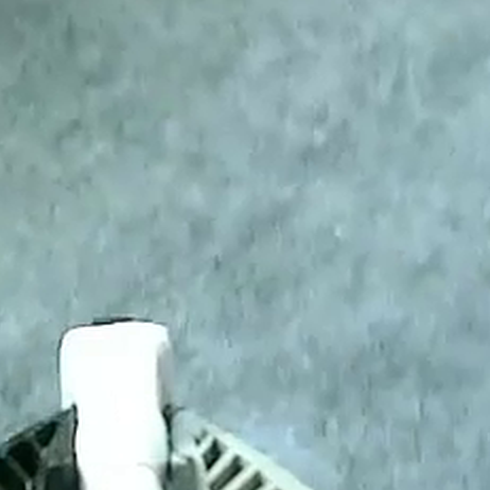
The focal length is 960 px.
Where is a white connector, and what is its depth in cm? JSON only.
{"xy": [113, 438], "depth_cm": 12.7}
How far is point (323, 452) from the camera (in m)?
0.262
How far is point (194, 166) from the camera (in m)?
0.292
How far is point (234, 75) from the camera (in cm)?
30.1
